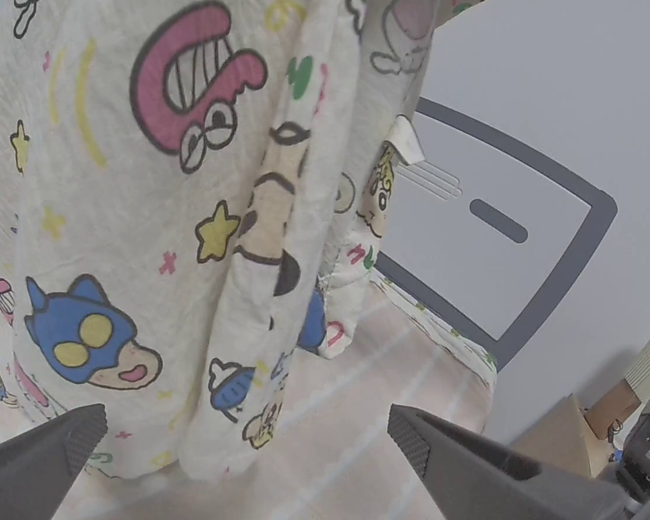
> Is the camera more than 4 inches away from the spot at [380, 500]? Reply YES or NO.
YES
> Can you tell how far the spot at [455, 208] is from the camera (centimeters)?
76.7 centimeters
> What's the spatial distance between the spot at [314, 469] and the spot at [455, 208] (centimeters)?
68.5 centimeters
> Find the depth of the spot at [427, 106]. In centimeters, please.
76.9 centimeters
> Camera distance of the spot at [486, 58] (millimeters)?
667 millimeters
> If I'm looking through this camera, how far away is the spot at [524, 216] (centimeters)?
68.2 centimeters
